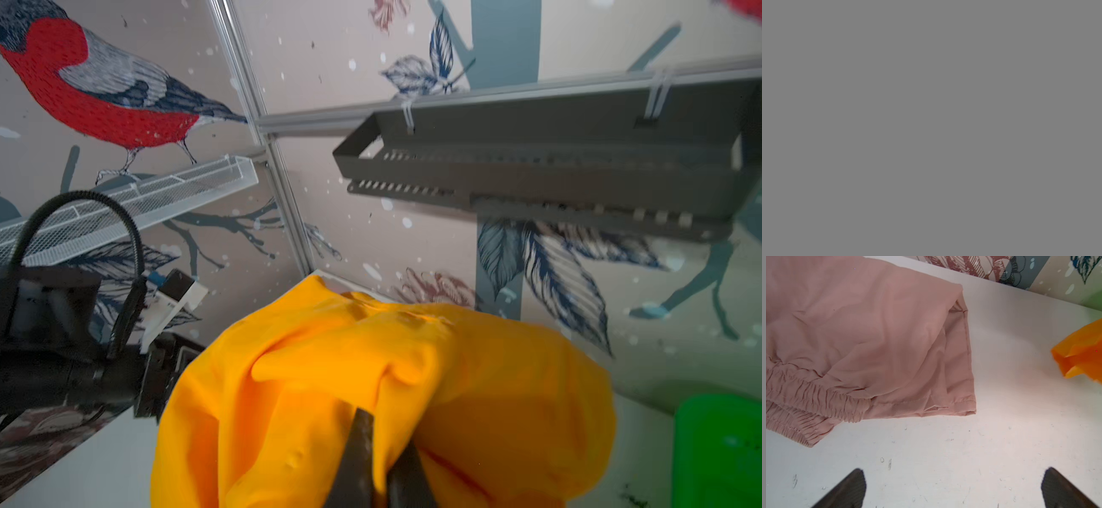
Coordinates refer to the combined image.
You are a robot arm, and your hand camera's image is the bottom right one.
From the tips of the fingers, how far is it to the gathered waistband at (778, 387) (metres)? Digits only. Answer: 0.211
